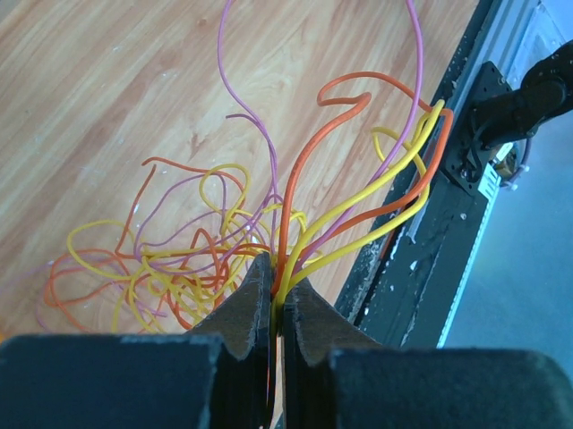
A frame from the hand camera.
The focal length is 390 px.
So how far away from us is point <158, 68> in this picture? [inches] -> About 12.6 in
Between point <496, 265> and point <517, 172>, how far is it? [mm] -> About 146 mm
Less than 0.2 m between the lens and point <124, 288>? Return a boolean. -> False
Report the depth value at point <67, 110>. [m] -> About 0.284 m
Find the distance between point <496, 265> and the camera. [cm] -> About 53.2 cm
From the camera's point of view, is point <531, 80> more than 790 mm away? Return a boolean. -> False
